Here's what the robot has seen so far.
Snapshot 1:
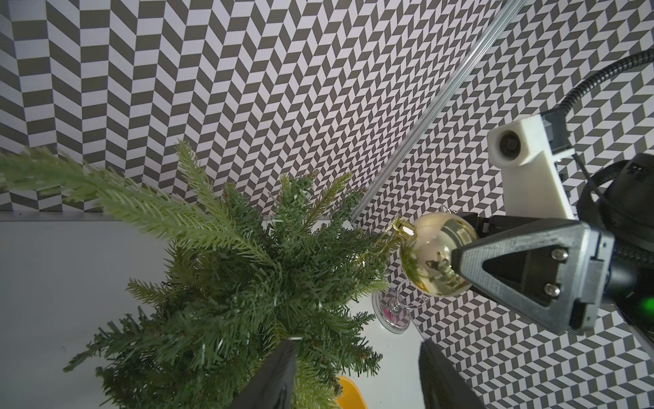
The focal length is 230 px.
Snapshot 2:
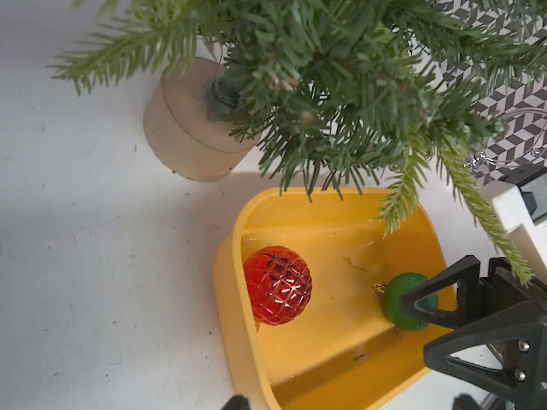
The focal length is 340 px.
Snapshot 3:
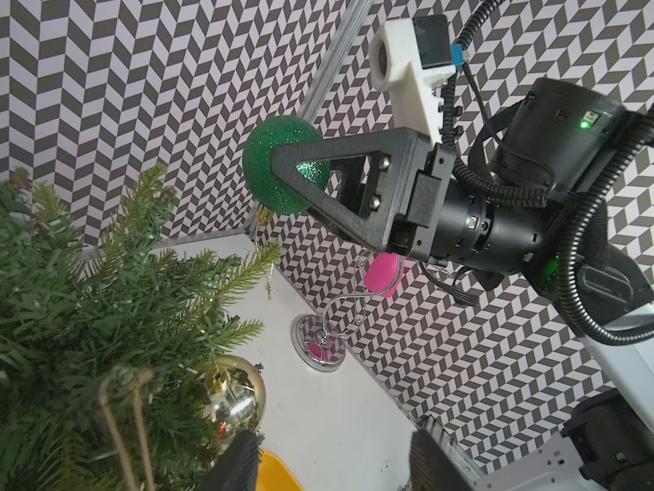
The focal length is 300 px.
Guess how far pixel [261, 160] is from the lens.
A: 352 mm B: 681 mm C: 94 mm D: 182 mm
D: 182 mm
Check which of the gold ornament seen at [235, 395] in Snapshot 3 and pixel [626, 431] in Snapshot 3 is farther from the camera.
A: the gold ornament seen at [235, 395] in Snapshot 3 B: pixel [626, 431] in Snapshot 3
B: pixel [626, 431] in Snapshot 3
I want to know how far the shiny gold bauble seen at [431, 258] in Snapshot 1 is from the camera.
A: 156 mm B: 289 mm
A: 156 mm
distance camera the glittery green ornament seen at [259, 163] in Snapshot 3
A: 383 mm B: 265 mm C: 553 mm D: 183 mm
D: 183 mm
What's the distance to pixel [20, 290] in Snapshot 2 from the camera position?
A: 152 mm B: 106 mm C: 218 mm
C: 218 mm
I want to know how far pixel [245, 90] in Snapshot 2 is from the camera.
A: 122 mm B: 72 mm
A: 122 mm
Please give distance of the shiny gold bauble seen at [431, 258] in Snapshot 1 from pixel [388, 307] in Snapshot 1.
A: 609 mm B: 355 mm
A: 609 mm
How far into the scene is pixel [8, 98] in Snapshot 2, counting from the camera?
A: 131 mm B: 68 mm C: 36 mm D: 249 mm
D: 249 mm
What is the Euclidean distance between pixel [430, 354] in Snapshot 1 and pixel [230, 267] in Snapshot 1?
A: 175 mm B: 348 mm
A: 175 mm
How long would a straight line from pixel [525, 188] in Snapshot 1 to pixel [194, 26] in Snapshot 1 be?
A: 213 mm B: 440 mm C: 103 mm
B: 440 mm
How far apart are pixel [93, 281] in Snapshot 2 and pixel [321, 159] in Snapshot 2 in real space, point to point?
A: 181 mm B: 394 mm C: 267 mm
A: 181 mm
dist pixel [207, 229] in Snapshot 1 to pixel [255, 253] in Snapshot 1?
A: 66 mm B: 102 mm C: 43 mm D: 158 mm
C: 43 mm
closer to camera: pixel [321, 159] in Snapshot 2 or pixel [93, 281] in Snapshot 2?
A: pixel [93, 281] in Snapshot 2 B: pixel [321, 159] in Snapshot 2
B: pixel [321, 159] in Snapshot 2
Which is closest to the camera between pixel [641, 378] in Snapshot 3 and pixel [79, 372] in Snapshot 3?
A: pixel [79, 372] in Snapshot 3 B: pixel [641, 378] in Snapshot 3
A: pixel [79, 372] in Snapshot 3
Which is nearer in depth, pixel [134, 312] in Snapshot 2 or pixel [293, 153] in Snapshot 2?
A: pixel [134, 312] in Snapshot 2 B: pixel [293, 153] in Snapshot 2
B: pixel [293, 153] in Snapshot 2
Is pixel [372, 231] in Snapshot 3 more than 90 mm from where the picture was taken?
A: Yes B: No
A: Yes
